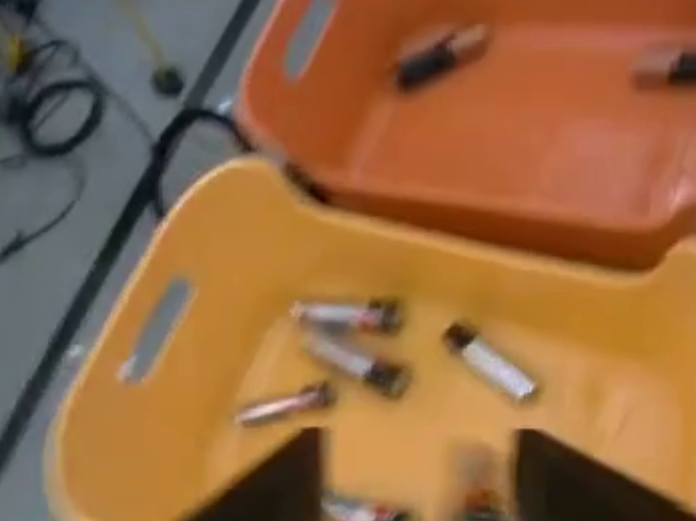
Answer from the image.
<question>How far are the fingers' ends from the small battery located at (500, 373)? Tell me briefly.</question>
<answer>Roughly 0.144 m.</answer>
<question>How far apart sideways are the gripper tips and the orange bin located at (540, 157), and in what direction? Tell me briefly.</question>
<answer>About 0.063 m right.</answer>
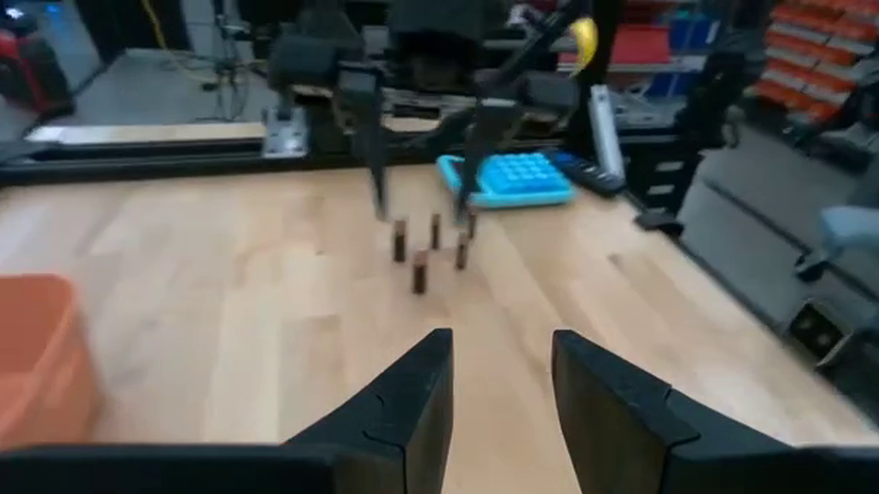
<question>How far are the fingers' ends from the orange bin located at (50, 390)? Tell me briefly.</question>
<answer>Roughly 0.277 m.</answer>
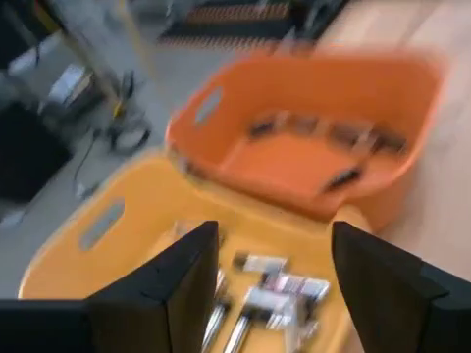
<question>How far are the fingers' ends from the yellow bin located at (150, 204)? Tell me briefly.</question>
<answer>Roughly 0.194 m.</answer>
